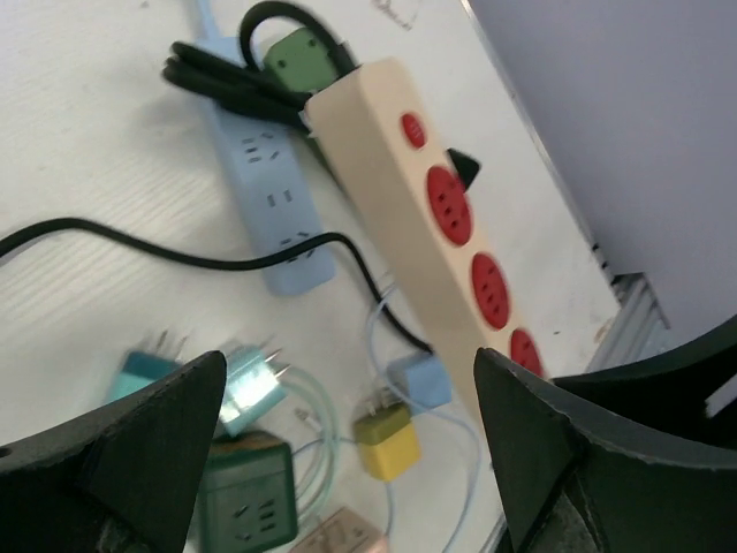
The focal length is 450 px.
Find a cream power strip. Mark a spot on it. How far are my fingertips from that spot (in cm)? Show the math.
Where the fingertips would meet: at (351, 354), depth ≈ 14.8 cm
Cream power strip: at (374, 131), depth ≈ 17.1 cm
Ahead = object depth - fingertip depth = 17.1 - 14.8 = 2.3 cm
Right of the fingertips ≈ 0.8 cm
Down from the fingertips ≈ -8.1 cm
Distance = sqrt(ahead^2 + right^2 + down^2) = sqrt(2.3^2 + 0.8^2 + (-8.1)^2) = 8.5 cm
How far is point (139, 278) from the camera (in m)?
0.277
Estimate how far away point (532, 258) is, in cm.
48.4
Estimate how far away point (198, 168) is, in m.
0.300
